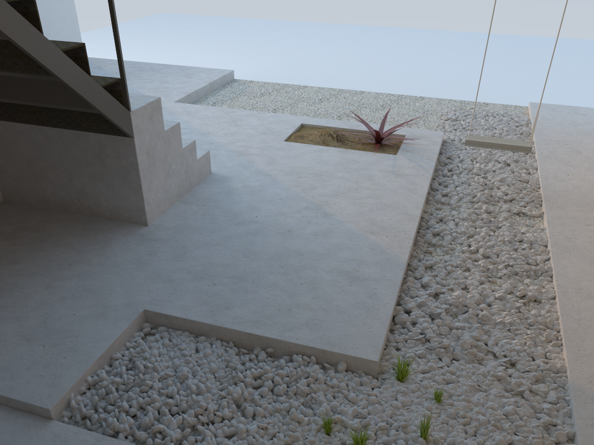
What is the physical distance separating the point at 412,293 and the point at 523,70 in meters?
9.55

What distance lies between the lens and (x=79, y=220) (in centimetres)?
349

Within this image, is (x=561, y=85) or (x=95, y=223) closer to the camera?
(x=95, y=223)

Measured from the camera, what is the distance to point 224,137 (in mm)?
4959

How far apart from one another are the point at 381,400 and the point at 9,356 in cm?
166

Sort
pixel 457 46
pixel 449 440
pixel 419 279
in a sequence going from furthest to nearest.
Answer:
pixel 457 46
pixel 419 279
pixel 449 440

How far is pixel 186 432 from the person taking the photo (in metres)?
2.03

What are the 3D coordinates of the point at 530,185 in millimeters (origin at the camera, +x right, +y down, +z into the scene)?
(1864, -293, 4321)

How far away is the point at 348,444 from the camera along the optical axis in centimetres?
201

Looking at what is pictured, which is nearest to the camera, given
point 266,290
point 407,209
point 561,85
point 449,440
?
point 449,440

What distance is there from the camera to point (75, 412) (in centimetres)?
215

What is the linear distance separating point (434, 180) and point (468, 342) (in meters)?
2.04

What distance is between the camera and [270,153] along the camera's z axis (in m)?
4.61

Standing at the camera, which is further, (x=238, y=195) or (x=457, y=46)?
(x=457, y=46)

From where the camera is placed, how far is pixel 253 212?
3.63 m

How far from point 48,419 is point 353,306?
1484mm

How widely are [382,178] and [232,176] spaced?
1159 millimetres

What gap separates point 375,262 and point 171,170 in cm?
152

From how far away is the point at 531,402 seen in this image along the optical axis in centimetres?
225

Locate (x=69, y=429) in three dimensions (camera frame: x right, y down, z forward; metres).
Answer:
(-0.91, 0.82, 2.05)

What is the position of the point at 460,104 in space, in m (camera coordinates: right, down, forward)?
(1.91, -1.37, 6.41)

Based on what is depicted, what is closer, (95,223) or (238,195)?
(95,223)

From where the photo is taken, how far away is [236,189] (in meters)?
3.96
